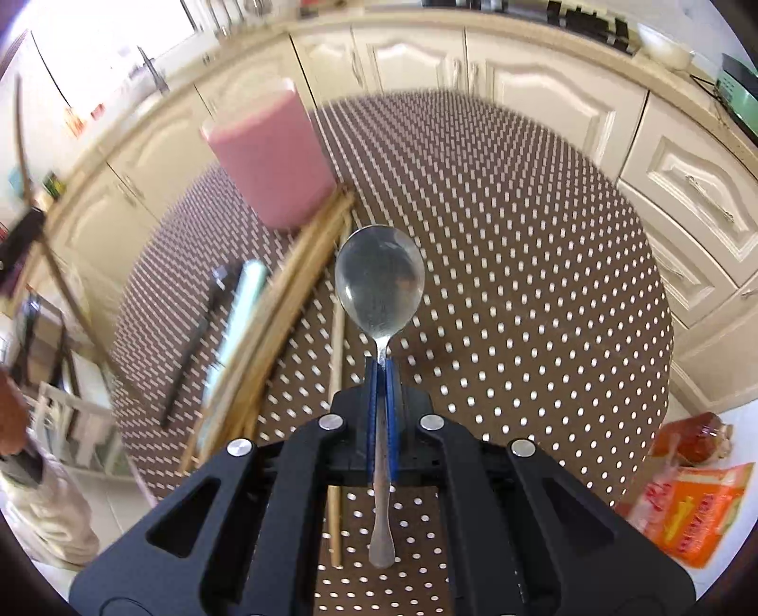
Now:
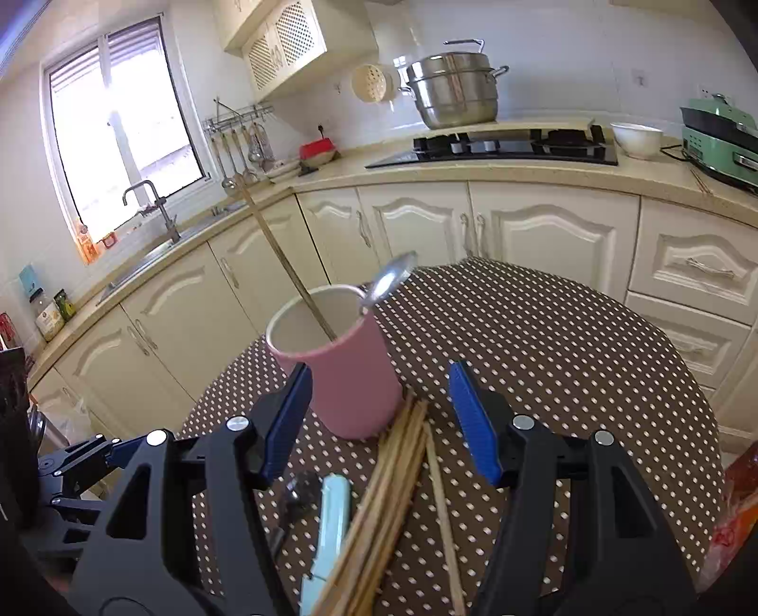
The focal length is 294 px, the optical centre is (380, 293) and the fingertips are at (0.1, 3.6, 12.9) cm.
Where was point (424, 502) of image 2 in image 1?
[326, 290]
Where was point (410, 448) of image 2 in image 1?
[324, 233]
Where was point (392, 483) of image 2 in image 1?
[300, 266]
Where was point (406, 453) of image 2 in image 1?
[319, 237]
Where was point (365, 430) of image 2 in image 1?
[289, 218]
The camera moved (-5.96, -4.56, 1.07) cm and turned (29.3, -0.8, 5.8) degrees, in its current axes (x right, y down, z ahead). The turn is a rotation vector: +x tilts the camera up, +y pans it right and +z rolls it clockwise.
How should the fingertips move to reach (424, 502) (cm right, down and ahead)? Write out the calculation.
Match in image 1: (326, 290)
Lens distortion: too large to triangulate
Depth: about 16.4 cm
Right of the camera: about 3.1 cm
Down from the camera: about 14.5 cm
From the fingertips = (right, down, depth) - fingertips = (3.1, 14.5, 16.4) - (0.1, 3.6, 12.9) = (3.0, 10.9, 3.5) cm
Between the fingers? no
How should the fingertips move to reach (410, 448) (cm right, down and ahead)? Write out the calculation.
Match in image 1: (324, 233)
Lens distortion: large, but it mostly cancels out here
With the camera's turn undone = (324, 233) rotated by (-29.3, 0.8, -5.8) degrees = (328, 393)
Shift in x = 328 - 410 = -82 px
Pixels from centre = 328 - 380 = -52 px
Depth = (focal length * move right - pixels from centre * move ahead) / shift = (294 * (-5.96) - (-52) * 1.07) / (-82) = (-1752.24 - (-55.64)) / (-82) = -1696.6 / (-82) = 20.7 cm
Right of the camera: about 2.4 cm
Down from the camera: about 12.2 cm
From the fingertips = (right, down, depth) - fingertips = (2.4, 12.2, 20.7) - (0.1, 3.6, 12.9) = (2.3, 8.6, 7.8) cm
Between the fingers? no
